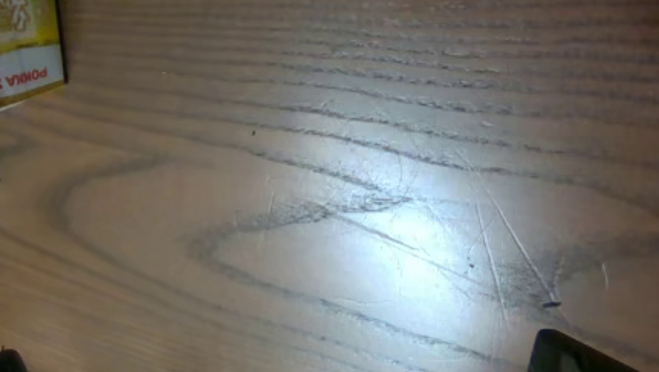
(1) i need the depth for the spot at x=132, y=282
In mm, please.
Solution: Roughly 260 mm.
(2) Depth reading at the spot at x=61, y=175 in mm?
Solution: I'd estimate 245 mm.
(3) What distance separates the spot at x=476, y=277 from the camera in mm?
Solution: 191 mm or so.
